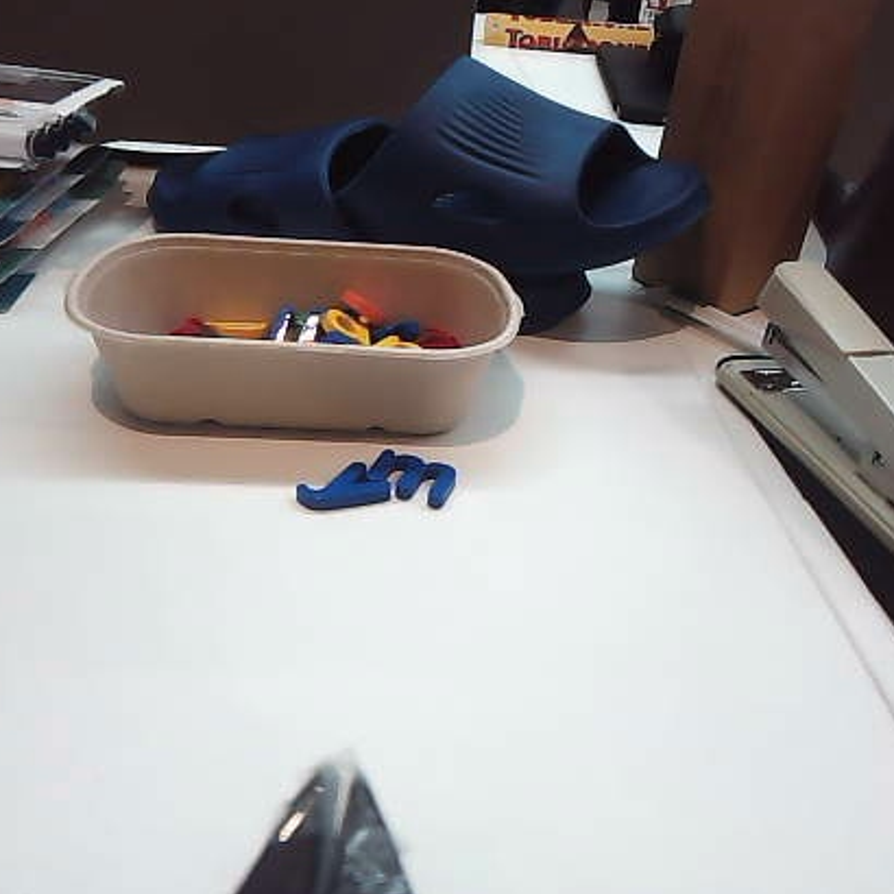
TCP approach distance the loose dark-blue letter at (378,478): 0.254 m
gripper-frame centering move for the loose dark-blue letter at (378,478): 0.017 m to the left, 0.142 m down
